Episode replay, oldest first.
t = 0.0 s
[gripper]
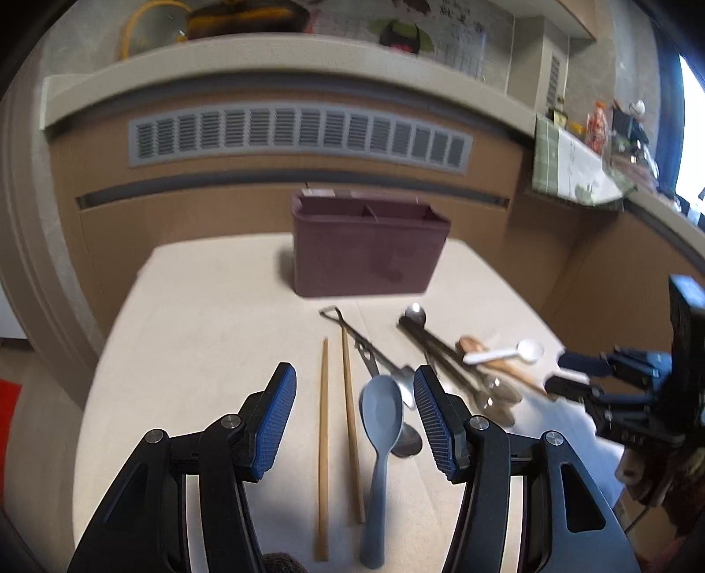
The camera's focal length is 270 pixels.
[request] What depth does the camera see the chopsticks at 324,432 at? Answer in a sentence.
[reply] From the lens, the chopsticks at 324,432 are about 19.6 cm away.
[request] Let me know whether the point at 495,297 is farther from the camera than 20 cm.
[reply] yes
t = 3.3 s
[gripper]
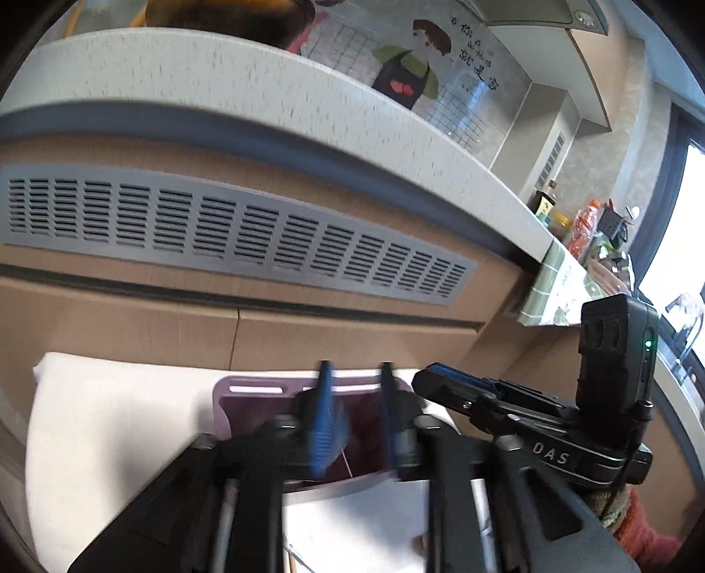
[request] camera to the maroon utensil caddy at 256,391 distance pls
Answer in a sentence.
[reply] By my estimate, the maroon utensil caddy at 256,391 is 19.2 cm from the camera.
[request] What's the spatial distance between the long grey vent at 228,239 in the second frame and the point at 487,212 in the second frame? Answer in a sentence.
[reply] The actual distance between the long grey vent at 228,239 in the second frame and the point at 487,212 in the second frame is close to 26.9 cm.
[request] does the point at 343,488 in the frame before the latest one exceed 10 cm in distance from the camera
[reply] yes
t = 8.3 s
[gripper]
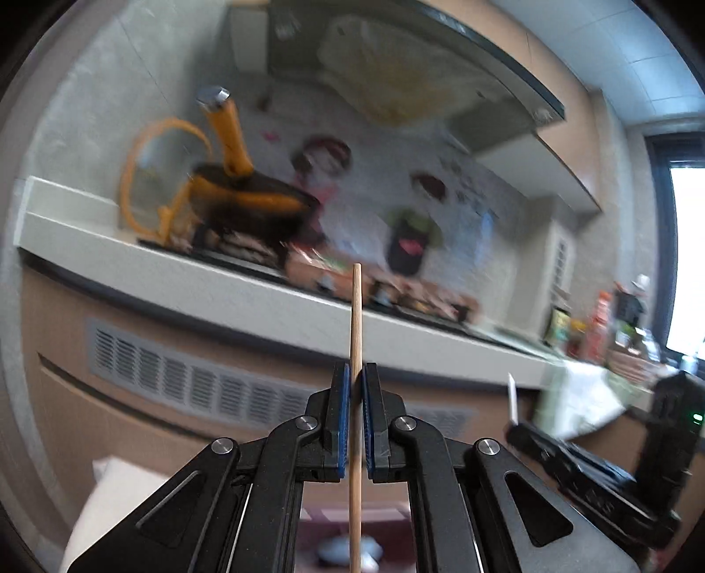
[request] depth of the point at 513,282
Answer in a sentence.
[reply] The point at 513,282 has a depth from the camera of 106.3 cm.
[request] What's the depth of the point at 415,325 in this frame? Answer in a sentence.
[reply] By my estimate, the point at 415,325 is 31.3 cm from the camera.
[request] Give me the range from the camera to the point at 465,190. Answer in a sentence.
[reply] In this image, the depth of the point at 465,190 is roughly 96.7 cm.
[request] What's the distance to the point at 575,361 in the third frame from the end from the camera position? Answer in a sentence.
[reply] The point at 575,361 in the third frame from the end sits 18.2 cm from the camera.
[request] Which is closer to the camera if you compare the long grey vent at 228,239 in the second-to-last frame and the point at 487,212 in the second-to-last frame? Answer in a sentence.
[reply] Measured from the camera, the closer of the long grey vent at 228,239 in the second-to-last frame and the point at 487,212 in the second-to-last frame is the long grey vent at 228,239 in the second-to-last frame.
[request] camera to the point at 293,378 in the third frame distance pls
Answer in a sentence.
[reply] Seen from the camera, the point at 293,378 in the third frame lies at a depth of 30.7 cm.
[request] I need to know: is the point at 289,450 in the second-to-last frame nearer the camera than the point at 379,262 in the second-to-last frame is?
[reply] yes
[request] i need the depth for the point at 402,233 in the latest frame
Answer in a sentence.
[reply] In camera coordinates, the point at 402,233 in the latest frame has a depth of 92.4 cm.
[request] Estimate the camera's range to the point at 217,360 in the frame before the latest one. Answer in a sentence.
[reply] The depth of the point at 217,360 in the frame before the latest one is 29.1 cm.
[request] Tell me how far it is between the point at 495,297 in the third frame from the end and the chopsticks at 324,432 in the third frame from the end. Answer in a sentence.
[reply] Measured in 3D, the distance from the point at 495,297 in the third frame from the end to the chopsticks at 324,432 in the third frame from the end is 33.3 cm.
